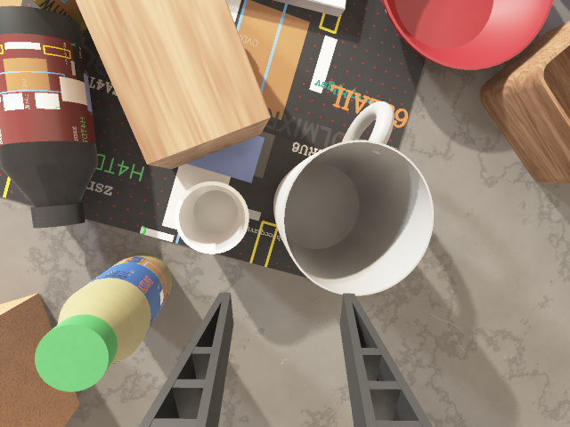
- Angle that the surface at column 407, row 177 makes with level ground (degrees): 88 deg
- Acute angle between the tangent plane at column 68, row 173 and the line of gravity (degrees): 40 deg
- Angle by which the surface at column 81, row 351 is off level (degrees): 0 deg
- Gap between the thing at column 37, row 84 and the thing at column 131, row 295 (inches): 1.4 inches
